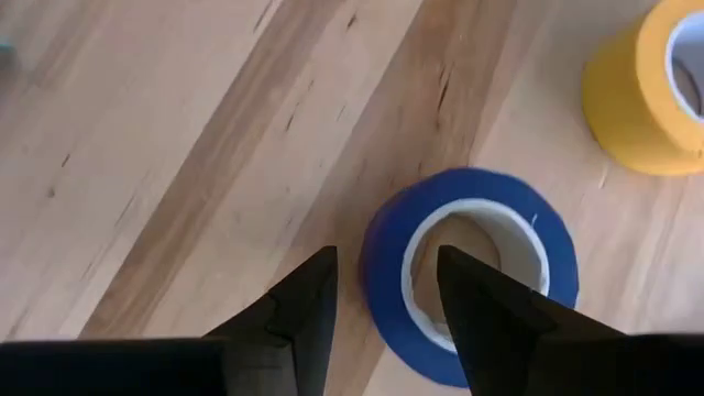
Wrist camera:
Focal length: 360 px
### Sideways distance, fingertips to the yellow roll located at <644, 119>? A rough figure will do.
The side offset from the fingertips to the yellow roll located at <644, 119> works out to 3 inches right.

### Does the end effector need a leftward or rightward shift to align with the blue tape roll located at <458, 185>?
Measured against the claw, the blue tape roll located at <458, 185> lies right.

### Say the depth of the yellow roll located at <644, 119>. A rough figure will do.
Seen from the camera, the yellow roll located at <644, 119> lies at a depth of 5 inches.

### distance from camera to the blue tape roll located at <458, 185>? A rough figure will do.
The distance between the lens and the blue tape roll located at <458, 185> is 4 inches.

